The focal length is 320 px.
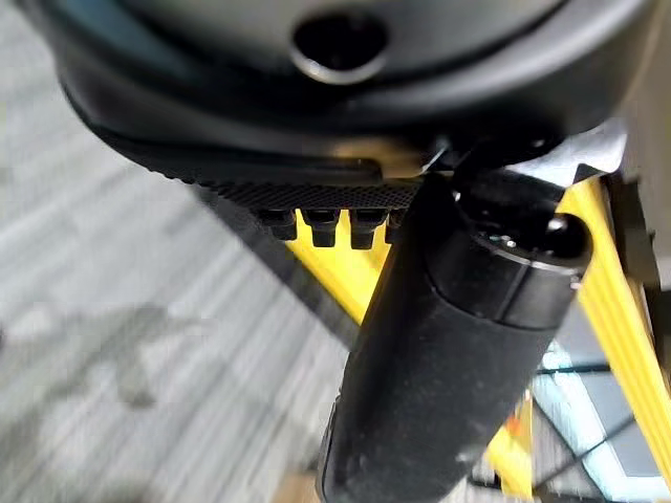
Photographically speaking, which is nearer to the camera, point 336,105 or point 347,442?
point 336,105

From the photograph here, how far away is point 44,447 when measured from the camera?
1.460ft

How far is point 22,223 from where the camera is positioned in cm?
48.8

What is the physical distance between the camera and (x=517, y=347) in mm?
65

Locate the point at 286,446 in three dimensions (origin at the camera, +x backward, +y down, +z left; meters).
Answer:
(-0.714, 0.404, 0.150)

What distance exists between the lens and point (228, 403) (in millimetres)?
646

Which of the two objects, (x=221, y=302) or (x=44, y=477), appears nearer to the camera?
(x=44, y=477)

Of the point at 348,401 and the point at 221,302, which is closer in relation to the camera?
the point at 348,401

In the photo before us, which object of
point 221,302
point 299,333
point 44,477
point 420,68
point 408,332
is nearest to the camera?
point 420,68

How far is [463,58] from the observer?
4.8cm

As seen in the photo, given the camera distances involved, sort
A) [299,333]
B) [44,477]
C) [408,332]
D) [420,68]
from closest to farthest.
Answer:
[420,68] < [408,332] < [44,477] < [299,333]

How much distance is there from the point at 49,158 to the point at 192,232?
252mm

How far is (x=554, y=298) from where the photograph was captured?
0.061 m

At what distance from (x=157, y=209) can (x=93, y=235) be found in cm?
12.4

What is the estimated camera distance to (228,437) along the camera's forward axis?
24.79 inches

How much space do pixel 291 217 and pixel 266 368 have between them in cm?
66.9

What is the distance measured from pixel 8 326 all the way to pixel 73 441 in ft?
0.638

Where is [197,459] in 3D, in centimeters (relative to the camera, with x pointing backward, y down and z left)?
(-58.2, 35.3, 28.6)

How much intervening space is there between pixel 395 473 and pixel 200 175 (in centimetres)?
8.5

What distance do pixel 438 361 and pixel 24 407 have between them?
639 millimetres

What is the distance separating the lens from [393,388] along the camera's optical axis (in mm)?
74

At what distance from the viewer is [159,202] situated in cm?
65.3

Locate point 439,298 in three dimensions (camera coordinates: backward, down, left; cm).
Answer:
(-6.5, 0.6, -1.7)
